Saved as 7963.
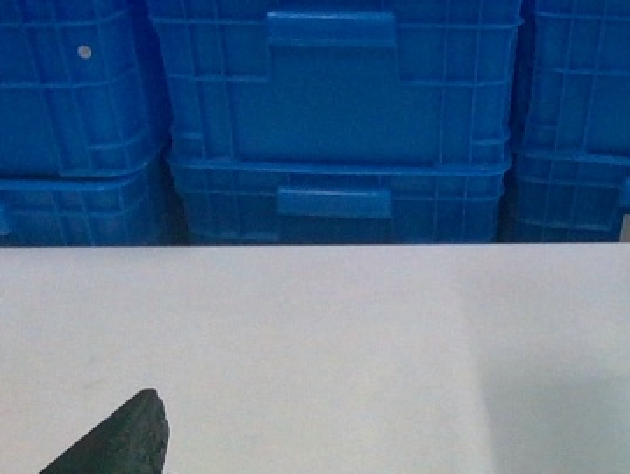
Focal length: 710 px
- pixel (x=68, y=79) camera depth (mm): 591
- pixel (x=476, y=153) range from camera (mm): 622
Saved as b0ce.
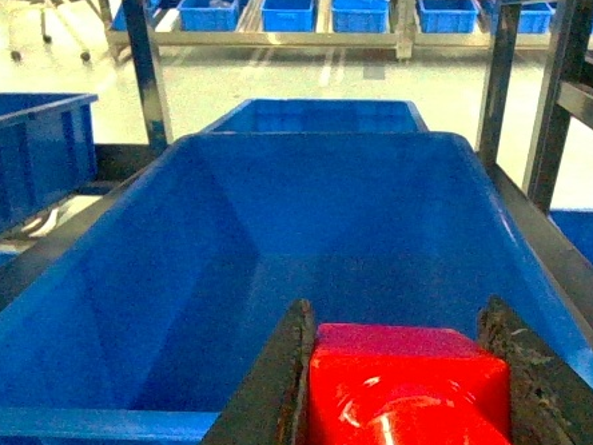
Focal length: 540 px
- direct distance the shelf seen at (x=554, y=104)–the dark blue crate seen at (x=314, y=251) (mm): 557
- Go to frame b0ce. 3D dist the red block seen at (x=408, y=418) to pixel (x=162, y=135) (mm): 1095
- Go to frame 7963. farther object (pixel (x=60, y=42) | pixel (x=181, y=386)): pixel (x=60, y=42)
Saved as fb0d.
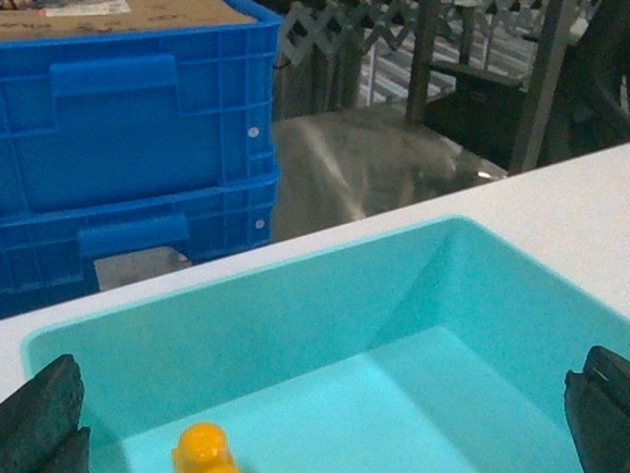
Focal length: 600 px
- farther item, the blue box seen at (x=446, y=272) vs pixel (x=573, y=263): pixel (x=573, y=263)
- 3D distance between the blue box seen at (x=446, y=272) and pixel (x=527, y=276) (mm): 71
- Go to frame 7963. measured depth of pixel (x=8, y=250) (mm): 646
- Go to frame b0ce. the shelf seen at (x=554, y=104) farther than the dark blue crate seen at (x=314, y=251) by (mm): 228
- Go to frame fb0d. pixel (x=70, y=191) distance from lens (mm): 545
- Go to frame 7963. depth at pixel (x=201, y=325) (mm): 537
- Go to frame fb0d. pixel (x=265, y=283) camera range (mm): 390
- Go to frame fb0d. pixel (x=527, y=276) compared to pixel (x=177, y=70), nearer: pixel (x=527, y=276)
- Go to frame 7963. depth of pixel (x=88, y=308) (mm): 565
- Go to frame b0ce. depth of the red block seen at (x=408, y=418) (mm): 70
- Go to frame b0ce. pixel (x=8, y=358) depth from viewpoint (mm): 315
